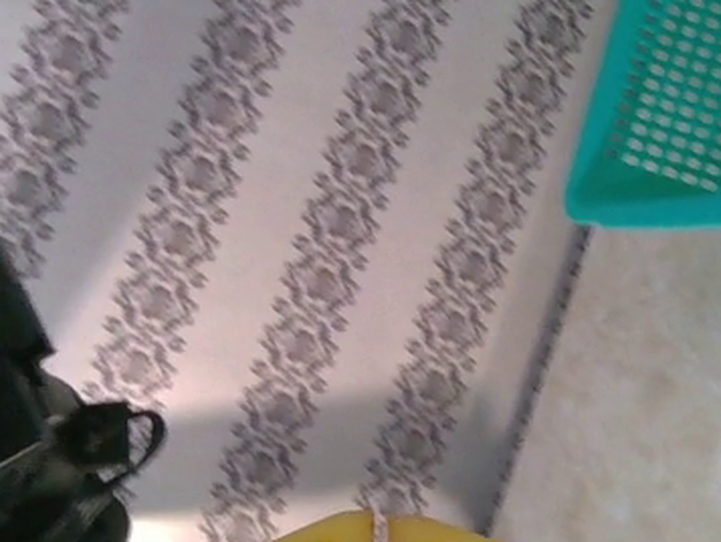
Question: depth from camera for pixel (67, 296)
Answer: 68.7 cm.

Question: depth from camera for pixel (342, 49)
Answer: 71.5 cm.

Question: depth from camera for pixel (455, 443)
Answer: 77.4 cm.

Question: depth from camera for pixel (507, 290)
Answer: 77.1 cm.

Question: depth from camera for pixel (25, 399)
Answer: 19.3 cm.

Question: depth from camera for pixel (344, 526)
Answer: 8.6 cm.

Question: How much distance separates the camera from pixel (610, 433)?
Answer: 57.8 cm.

